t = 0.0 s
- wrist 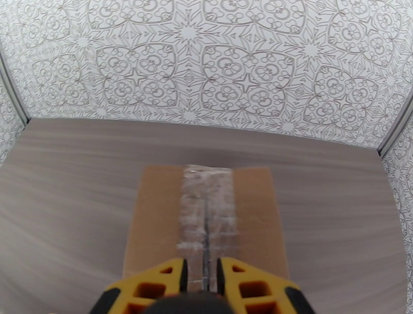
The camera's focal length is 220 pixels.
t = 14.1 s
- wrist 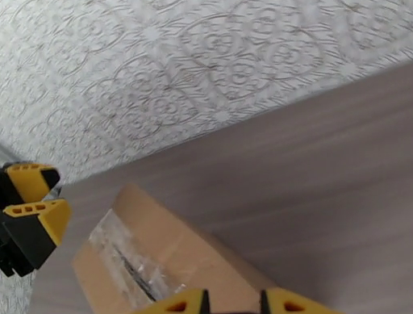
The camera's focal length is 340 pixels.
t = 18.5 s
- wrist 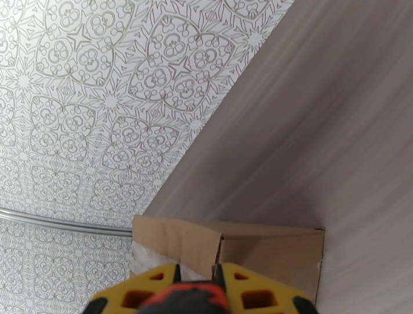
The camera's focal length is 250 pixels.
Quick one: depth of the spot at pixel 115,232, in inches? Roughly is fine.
35
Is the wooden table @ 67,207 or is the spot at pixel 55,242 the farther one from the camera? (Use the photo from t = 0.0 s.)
wooden table @ 67,207
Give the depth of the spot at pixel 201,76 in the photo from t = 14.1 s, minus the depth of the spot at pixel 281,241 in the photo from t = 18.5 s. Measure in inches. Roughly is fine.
14
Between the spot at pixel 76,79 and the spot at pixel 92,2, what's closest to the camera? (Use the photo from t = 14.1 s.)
spot at pixel 92,2
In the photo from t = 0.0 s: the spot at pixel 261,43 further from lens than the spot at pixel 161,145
nope
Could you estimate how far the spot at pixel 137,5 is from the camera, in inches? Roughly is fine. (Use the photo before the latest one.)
18
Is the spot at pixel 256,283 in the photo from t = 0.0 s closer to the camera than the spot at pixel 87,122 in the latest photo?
yep
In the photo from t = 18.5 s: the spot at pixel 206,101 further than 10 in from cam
yep
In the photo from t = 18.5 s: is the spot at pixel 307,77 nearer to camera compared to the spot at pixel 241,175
yep
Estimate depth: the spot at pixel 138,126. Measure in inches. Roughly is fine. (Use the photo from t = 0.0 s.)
20
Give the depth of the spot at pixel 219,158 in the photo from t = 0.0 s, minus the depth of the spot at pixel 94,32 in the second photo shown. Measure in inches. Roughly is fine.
-3
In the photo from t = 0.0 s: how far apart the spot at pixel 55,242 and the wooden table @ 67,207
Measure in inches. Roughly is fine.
3
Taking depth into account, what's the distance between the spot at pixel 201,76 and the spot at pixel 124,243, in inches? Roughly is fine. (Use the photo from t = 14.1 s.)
13
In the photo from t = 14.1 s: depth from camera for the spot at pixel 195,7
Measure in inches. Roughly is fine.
18
